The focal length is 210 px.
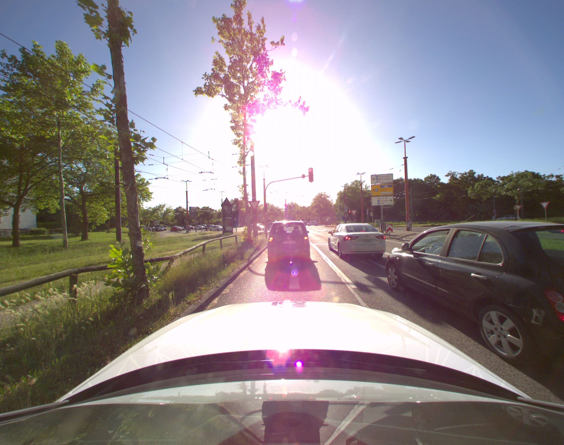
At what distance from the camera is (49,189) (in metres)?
24.3

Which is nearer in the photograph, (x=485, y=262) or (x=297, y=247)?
(x=485, y=262)

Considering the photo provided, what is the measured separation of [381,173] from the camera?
73.3 feet

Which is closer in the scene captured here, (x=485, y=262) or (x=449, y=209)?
(x=485, y=262)

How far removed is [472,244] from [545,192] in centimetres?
7295

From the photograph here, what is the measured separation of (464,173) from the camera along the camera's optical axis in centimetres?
6267

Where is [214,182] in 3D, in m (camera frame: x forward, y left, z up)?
(22.18, 7.51, 4.06)

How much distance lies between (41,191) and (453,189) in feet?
280

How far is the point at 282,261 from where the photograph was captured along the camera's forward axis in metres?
8.37

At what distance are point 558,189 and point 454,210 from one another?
2015 cm

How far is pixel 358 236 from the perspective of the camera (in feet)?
26.7

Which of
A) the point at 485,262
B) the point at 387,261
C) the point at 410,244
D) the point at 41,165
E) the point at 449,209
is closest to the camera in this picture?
the point at 485,262

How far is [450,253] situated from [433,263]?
11.6 inches

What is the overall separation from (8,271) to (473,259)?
13.1 m

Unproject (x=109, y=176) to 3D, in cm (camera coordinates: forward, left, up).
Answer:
(2407, 2014, 499)

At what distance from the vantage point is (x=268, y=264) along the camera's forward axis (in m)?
7.92

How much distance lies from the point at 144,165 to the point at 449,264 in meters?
5.23

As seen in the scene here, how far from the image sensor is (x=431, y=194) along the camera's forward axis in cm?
5949

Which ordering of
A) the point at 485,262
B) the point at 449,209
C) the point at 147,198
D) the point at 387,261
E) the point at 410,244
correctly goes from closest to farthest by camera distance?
1. the point at 485,262
2. the point at 410,244
3. the point at 387,261
4. the point at 147,198
5. the point at 449,209

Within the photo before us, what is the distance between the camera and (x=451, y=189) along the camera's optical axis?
61170 millimetres

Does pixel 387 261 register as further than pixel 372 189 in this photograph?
No

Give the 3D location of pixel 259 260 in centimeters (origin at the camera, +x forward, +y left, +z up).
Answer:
(876, 111, -160)

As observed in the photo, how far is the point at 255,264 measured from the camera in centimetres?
780
